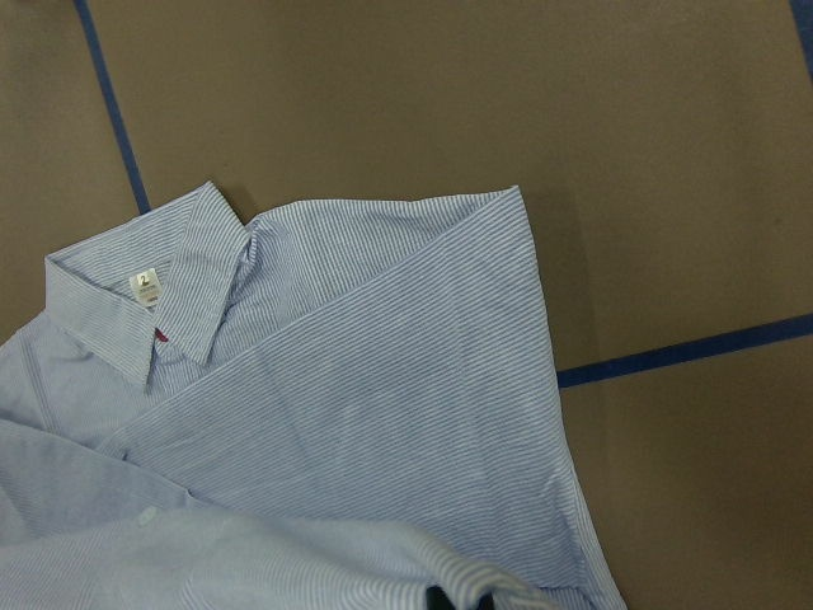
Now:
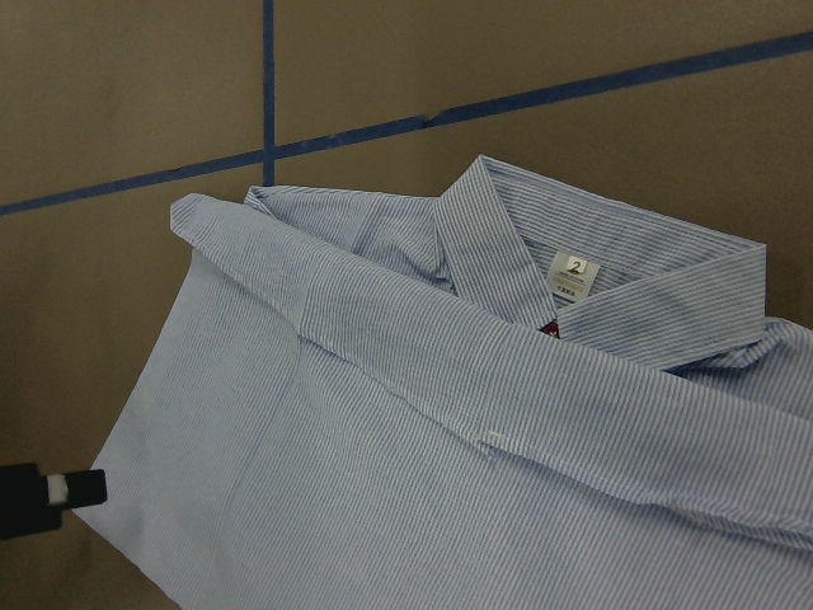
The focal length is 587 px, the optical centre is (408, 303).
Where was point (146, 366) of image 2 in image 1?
out of view
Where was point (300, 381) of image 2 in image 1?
out of view
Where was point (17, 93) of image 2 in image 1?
out of view
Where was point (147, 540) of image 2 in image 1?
out of view
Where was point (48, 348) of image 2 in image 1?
out of view
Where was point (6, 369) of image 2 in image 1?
out of view
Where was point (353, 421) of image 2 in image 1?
out of view
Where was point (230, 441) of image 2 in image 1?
out of view
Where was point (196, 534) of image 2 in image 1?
out of view
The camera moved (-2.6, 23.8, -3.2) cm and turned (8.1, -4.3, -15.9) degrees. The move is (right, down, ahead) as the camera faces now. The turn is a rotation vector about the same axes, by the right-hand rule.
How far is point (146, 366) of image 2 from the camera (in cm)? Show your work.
Match in image 1: out of view, so can't triangulate
Depth by eye ≈ 44.3 cm
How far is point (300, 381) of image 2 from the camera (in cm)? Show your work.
Match in image 1: out of view, so can't triangulate
Depth by eye ≈ 38.9 cm
